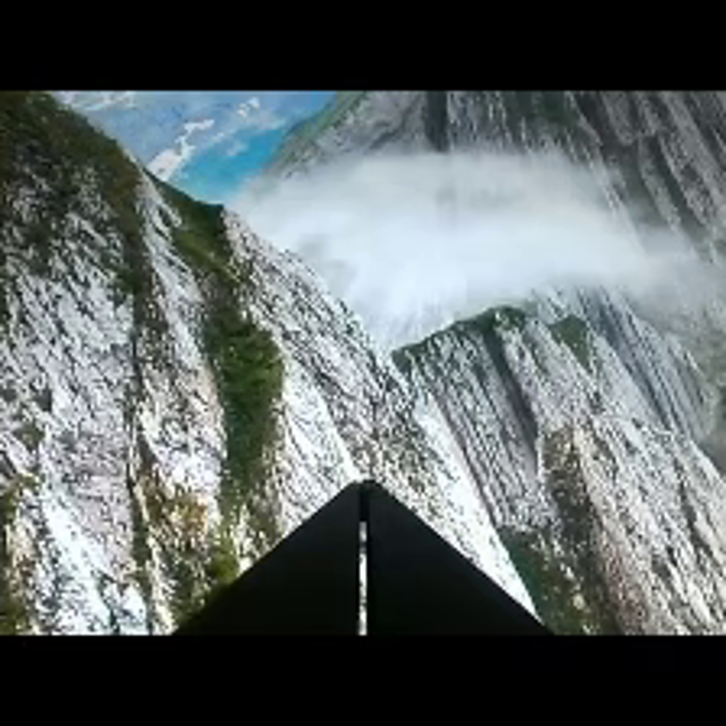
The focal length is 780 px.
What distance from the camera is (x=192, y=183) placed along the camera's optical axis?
57.6 centimetres

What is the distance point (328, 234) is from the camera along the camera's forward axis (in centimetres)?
56.6

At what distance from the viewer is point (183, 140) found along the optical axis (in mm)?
588

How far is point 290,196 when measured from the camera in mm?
576

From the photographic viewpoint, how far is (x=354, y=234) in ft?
1.86

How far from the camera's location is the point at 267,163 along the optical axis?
0.58 meters

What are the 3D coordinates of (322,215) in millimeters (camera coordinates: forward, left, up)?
(572, 13, 117)

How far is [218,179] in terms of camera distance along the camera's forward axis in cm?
57.8

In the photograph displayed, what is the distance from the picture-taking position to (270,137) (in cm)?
59.3

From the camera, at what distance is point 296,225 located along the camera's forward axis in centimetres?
56.8
